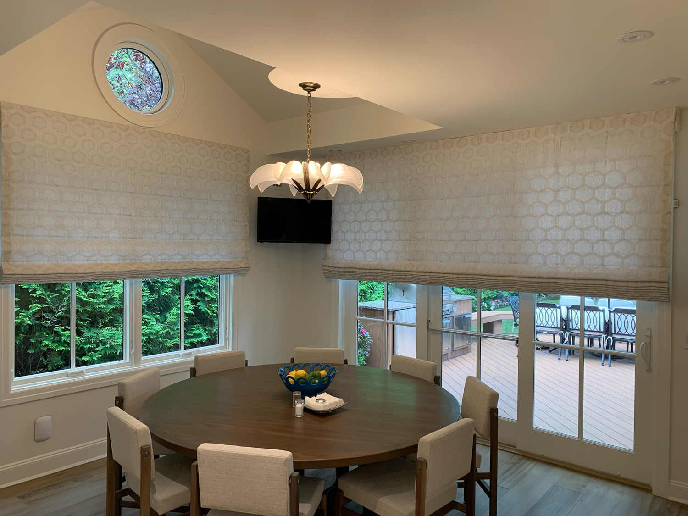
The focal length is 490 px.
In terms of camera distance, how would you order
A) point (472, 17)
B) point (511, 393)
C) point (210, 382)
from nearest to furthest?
point (472, 17) → point (210, 382) → point (511, 393)

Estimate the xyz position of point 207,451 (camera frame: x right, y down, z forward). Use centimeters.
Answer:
(-57, 81, 207)

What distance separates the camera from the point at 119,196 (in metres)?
3.92

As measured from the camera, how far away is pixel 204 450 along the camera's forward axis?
2.07 metres

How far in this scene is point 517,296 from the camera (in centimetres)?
411

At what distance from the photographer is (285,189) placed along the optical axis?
5250mm

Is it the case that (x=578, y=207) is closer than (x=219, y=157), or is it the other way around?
(x=578, y=207)

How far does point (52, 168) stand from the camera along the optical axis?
3.54 meters

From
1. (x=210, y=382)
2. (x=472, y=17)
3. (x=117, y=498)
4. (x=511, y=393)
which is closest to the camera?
(x=472, y=17)

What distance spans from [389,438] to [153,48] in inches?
142

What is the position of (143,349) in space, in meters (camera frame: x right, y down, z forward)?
(-1.74, 0.80, 4.29)

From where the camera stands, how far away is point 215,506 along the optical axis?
2.12 meters

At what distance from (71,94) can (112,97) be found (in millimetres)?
298

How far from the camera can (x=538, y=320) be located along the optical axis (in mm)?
4008

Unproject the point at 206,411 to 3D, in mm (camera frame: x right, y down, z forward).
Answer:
(-753, 842, 2707)

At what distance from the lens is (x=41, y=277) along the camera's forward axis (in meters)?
3.47

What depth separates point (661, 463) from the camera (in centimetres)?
337

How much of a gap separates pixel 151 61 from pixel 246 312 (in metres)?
2.44

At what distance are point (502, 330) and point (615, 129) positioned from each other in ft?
5.83

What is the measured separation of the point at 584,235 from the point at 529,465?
1807 millimetres

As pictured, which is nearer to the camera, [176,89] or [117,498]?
[117,498]

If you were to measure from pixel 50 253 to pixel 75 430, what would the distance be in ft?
4.51

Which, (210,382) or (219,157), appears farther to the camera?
(219,157)
